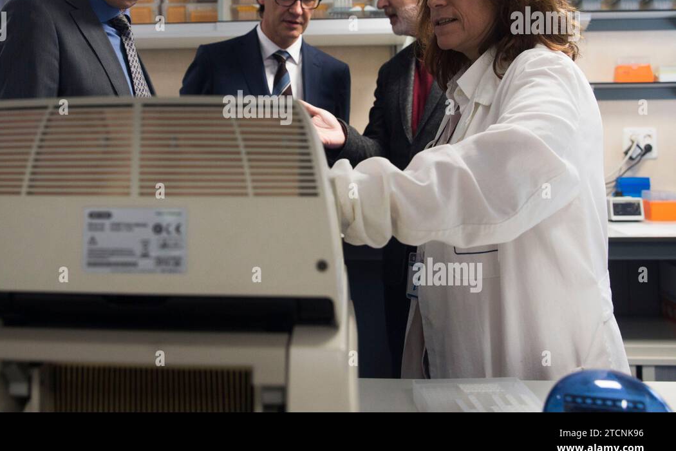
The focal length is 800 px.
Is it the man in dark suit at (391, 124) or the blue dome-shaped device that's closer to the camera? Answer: the blue dome-shaped device
